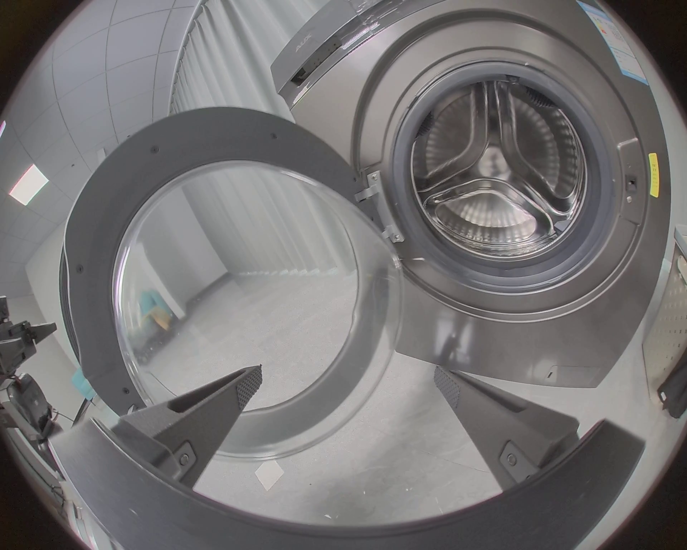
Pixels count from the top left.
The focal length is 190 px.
### Is it the spot at column 341, row 262 or the spot at column 425, row 365 that's closer to the camera? Reply in plain English.
Closer: the spot at column 425, row 365

### Say the depth of the spot at column 491, row 160. Reply in plain English.
The spot at column 491, row 160 sits about 34.0 centimeters away.

### Quick one: depth of the spot at column 225, row 346? Reply in plain English.
Close to 104.9 centimeters.

